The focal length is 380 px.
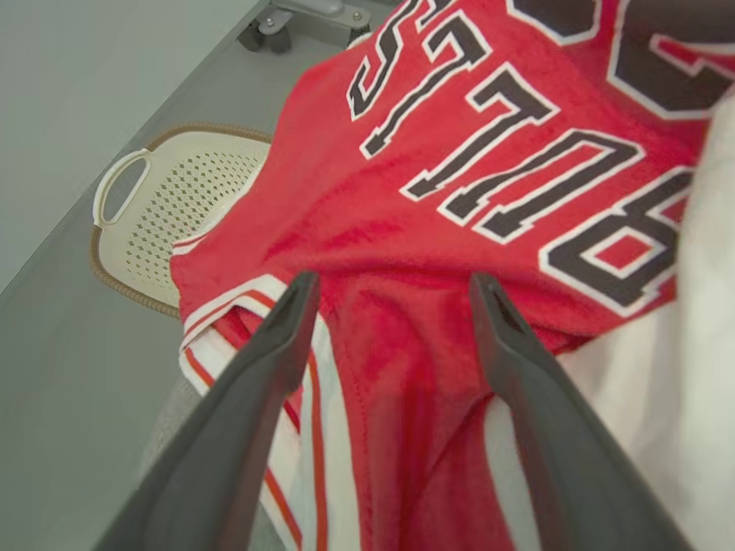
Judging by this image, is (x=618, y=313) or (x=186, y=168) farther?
(x=186, y=168)

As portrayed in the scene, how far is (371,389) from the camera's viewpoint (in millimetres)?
109

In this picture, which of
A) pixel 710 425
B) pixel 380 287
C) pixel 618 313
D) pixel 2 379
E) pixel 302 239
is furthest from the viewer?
pixel 2 379

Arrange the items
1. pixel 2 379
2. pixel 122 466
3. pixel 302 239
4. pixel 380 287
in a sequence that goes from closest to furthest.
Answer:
pixel 380 287 → pixel 302 239 → pixel 122 466 → pixel 2 379

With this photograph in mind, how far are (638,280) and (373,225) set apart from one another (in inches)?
3.03

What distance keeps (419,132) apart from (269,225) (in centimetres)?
7.9

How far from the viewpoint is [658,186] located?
96 mm

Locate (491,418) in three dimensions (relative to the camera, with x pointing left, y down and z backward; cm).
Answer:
(-3.1, 3.6, -9.4)

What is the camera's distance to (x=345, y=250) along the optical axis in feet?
0.419

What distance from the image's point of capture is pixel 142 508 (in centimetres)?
5.2

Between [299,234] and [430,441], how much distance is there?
3.53 inches

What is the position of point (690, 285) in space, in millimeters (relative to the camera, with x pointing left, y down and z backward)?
(-64, 2, -70)

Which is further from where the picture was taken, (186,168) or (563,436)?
(186,168)

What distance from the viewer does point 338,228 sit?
0.135 m

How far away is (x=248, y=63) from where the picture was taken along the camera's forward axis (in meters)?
0.718

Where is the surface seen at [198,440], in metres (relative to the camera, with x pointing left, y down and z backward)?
(0.027, 0.027, -0.061)

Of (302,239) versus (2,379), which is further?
(2,379)

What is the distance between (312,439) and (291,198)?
0.099m

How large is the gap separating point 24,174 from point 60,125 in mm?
84

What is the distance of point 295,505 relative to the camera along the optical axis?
12.5 cm

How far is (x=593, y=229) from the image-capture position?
0.311ft

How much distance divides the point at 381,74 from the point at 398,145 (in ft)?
0.138

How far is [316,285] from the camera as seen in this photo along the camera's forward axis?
10.1 cm
